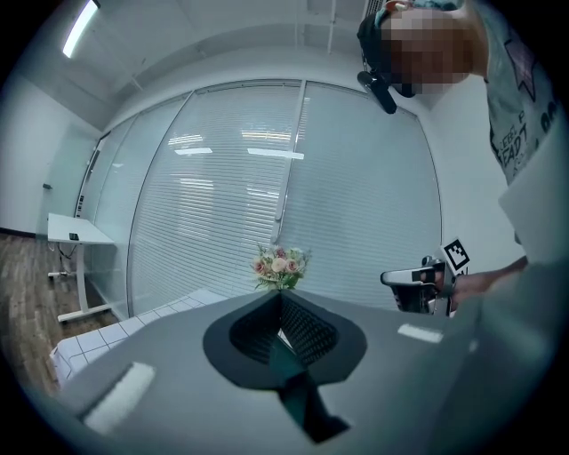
Find the flowers and give the pixel. <280, 263>
